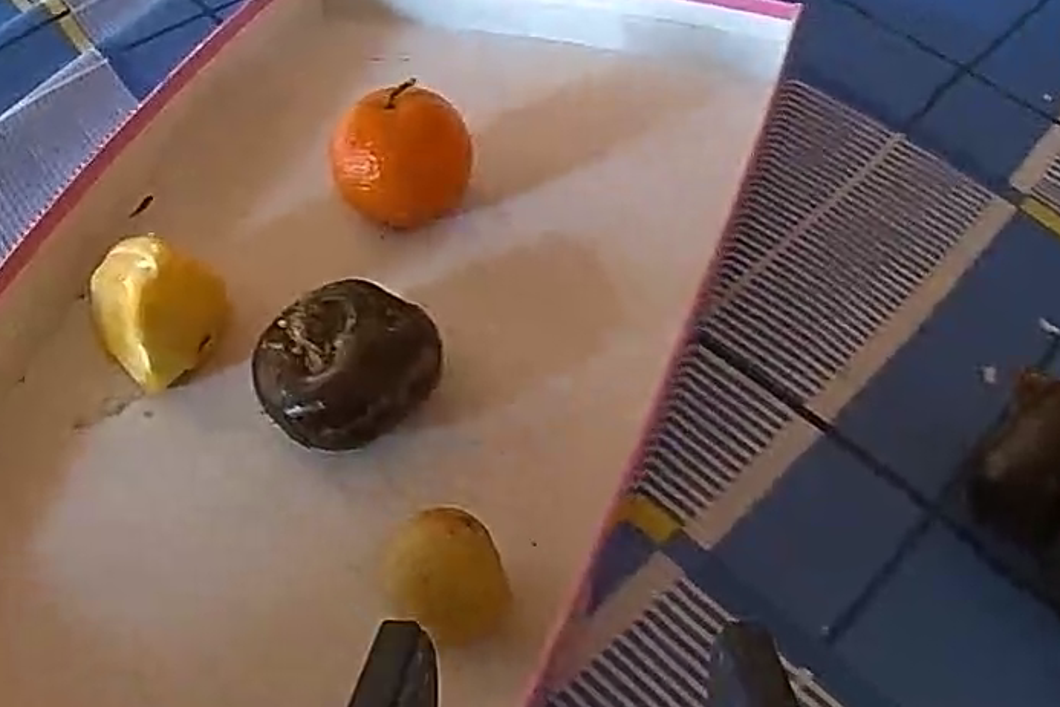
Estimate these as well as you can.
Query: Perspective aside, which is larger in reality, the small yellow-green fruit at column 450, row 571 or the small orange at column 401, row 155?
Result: the small orange
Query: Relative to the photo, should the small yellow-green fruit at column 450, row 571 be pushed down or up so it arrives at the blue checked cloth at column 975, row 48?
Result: up
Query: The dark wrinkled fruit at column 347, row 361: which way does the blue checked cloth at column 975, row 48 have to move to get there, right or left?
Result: left
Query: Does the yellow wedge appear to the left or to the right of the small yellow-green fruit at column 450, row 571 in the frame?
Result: left
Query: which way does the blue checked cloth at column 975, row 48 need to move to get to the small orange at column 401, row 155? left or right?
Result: left
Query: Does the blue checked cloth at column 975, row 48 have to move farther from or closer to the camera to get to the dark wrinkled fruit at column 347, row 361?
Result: closer
